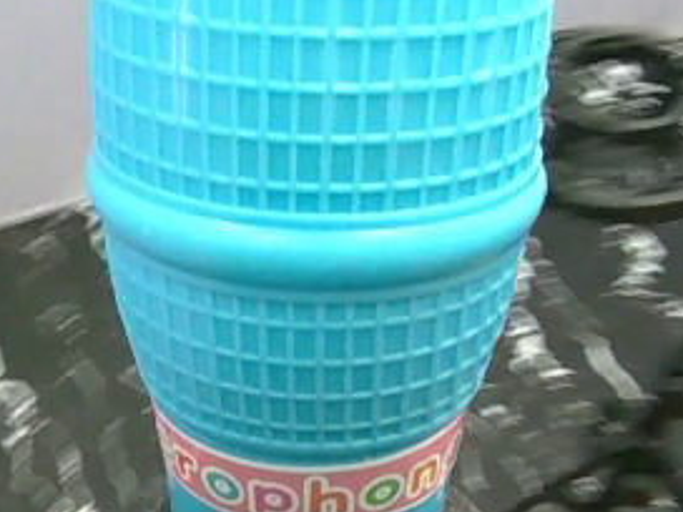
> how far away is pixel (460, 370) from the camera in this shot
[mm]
About 98 mm.
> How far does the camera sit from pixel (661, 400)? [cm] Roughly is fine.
45 cm from the camera.
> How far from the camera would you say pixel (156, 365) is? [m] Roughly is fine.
Close to 0.10 m.
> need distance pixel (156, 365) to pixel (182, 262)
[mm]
I'd say 16 mm.
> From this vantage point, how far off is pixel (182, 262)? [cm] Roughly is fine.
Close to 9 cm.
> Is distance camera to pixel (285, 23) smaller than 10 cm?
yes
